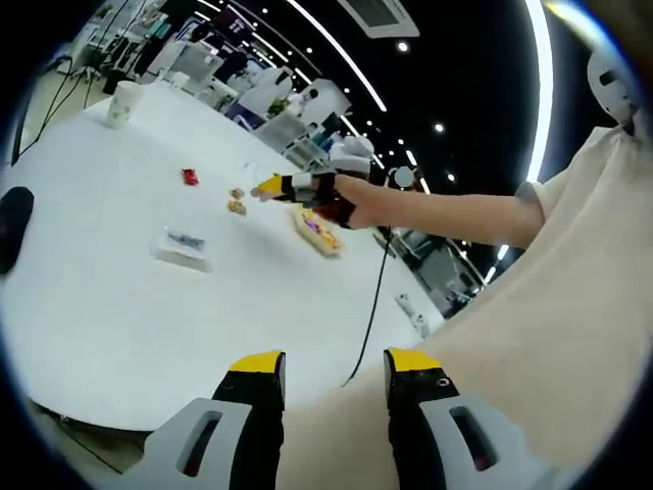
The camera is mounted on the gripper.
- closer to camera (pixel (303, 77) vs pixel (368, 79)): Pixel (368, 79).
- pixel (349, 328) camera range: 41.8 cm.
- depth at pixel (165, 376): 11.8 cm.
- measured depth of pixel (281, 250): 42.8 cm.
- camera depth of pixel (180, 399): 11.3 cm.
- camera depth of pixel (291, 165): 116.7 cm.
